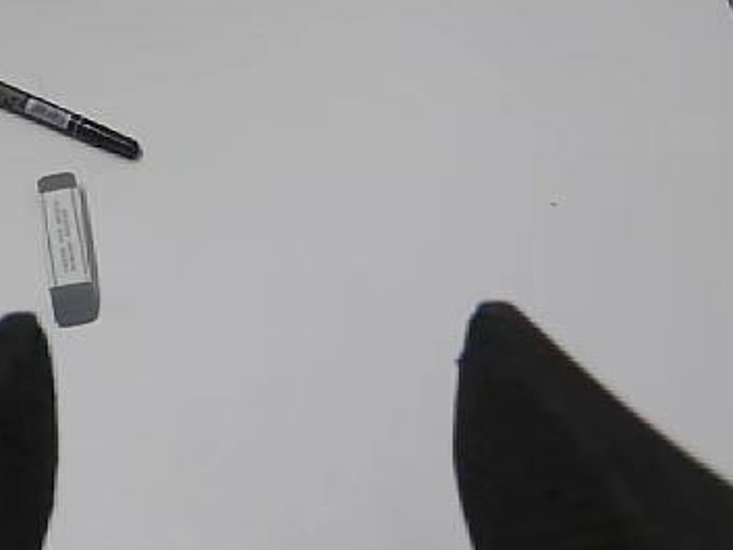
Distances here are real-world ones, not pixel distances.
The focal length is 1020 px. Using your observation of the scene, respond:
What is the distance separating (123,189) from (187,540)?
0.146 metres

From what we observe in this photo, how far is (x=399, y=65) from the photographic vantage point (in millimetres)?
460

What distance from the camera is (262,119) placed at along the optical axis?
1.435ft

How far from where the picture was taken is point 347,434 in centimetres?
36.5

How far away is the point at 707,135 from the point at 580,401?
1.246 feet

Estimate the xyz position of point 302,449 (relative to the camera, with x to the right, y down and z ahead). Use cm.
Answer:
(-2.3, 6.0, 36.0)

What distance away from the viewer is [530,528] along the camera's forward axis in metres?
0.101

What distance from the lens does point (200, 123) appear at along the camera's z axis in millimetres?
433

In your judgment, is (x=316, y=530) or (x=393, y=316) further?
(x=393, y=316)

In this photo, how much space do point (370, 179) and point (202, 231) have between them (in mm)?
74

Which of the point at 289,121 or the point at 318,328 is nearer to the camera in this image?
the point at 318,328

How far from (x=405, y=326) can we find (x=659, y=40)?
198 millimetres

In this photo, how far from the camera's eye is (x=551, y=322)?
0.395 m

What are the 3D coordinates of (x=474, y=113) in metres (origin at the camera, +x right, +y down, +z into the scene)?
(0.047, -0.071, 0.448)

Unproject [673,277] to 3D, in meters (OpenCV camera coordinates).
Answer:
(0.118, 0.000, 0.410)

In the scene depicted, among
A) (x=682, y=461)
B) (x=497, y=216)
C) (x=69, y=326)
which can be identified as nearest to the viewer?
(x=682, y=461)

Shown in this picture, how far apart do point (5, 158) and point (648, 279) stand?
265mm

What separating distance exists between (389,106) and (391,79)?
1.7cm

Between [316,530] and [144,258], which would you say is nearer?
[316,530]

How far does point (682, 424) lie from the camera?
378mm

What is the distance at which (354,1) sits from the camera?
0.480 metres

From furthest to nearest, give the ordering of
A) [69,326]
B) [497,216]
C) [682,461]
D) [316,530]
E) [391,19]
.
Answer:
[391,19] → [497,216] → [69,326] → [316,530] → [682,461]

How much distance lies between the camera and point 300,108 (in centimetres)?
44.2
